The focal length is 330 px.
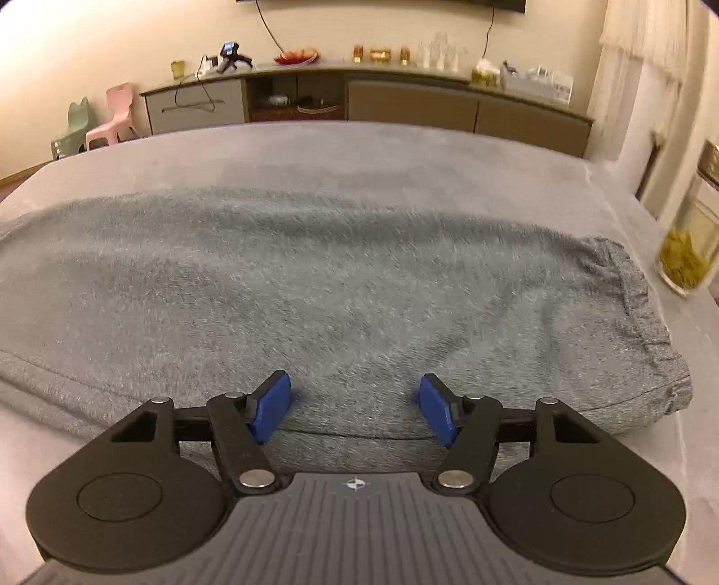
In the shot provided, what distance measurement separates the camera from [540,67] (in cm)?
126.3

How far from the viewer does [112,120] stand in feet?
4.800

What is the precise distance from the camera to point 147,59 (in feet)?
4.259

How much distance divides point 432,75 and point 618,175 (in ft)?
3.420

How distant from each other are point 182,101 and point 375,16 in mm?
1046

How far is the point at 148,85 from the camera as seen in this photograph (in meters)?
1.419

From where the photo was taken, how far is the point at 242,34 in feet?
4.173

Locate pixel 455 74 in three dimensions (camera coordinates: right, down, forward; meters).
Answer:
(0.420, -1.044, 1.226)

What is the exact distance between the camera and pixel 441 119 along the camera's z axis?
4.201 ft

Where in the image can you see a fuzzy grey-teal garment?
(315, 288)

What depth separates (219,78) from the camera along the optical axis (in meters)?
1.186

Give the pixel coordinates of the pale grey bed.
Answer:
[360, 153]

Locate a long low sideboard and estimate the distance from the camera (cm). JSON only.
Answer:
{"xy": [360, 99], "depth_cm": 125.0}

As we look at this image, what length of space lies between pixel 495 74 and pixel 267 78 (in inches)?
44.06

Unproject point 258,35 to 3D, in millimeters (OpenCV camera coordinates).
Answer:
(-552, -1409, 1283)

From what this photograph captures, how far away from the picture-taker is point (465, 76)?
1.220m

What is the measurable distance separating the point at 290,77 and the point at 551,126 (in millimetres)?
1273
